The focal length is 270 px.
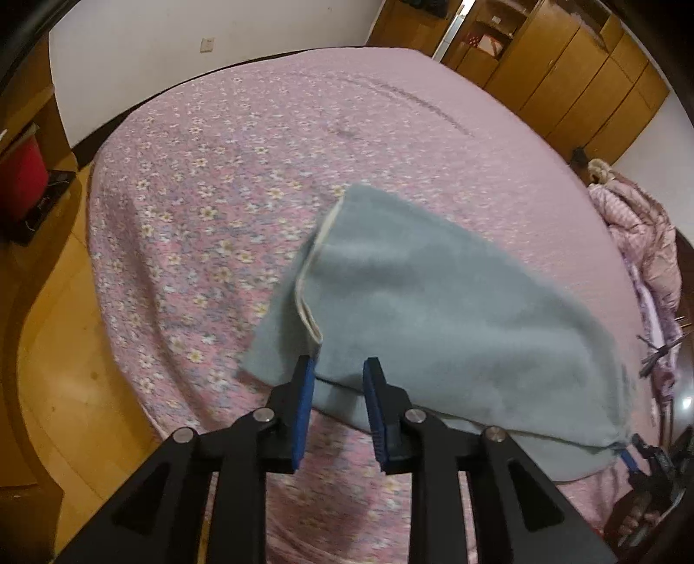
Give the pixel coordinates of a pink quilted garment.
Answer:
(638, 226)

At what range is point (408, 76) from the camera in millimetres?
505

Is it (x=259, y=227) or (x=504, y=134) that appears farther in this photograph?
(x=504, y=134)

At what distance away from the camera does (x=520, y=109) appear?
185.3 cm

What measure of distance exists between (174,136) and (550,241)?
22.11 inches

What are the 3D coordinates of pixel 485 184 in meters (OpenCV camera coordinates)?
(0.221, -0.168, 0.327)

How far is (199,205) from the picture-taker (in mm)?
186

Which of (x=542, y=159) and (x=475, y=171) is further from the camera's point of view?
(x=542, y=159)

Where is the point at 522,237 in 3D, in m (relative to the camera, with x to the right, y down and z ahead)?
(0.258, -0.085, 0.301)

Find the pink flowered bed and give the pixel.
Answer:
(226, 182)

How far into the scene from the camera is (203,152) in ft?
0.673

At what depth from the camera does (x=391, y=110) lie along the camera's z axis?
343mm

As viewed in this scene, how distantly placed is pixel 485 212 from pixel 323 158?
21.0 cm

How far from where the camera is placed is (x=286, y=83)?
11.99 inches

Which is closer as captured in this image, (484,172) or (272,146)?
(272,146)

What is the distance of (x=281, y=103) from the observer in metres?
0.269

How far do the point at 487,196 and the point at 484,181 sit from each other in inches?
1.58

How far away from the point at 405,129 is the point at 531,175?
1.315ft

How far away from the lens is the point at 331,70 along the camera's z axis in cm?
37.4
